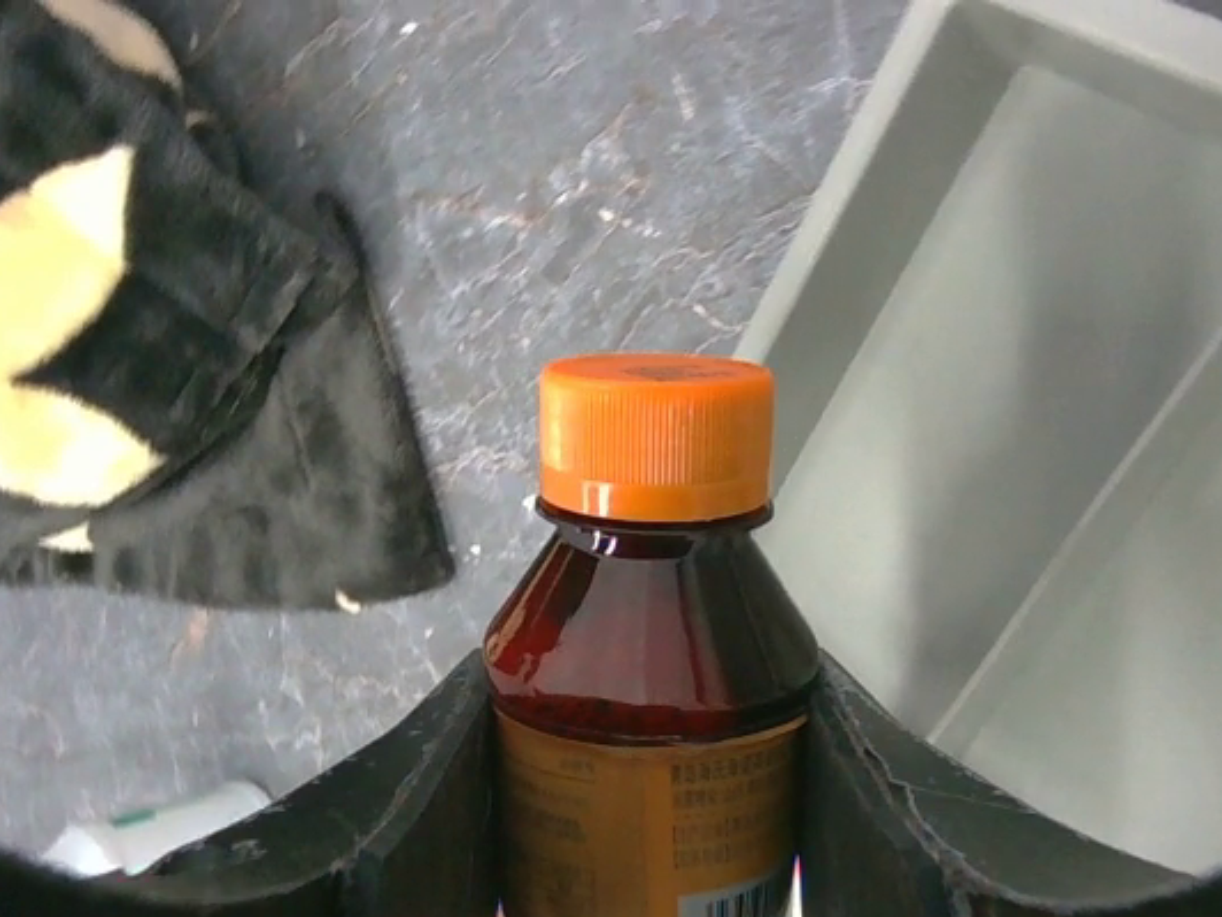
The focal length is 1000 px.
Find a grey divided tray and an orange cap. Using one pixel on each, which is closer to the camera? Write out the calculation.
Grey divided tray: at (1190, 440), depth ≈ 17.5 cm
Orange cap: at (655, 435), depth ≈ 11.1 cm
Compare the depths: 11.1 < 17.5
Answer: orange cap
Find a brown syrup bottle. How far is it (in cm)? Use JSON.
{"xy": [648, 761], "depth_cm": 11.4}
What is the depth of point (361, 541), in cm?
30.5
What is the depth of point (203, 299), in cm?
28.5
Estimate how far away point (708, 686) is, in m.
0.114
